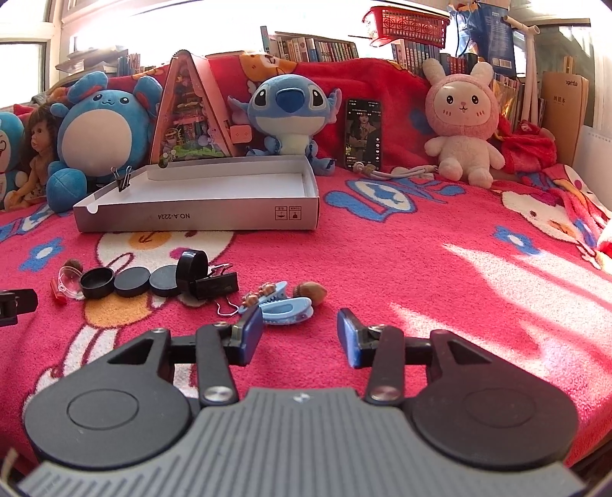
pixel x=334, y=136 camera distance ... 55.7 cm.
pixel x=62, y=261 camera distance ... 22.7 cm.
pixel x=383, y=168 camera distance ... 55.1 cm.
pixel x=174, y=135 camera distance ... 47.0 cm.
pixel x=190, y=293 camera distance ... 18.9 cm.
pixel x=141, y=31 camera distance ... 59.2 cm.
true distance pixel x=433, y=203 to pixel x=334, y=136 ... 27.5 cm.
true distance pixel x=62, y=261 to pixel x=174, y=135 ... 33.0 cm.
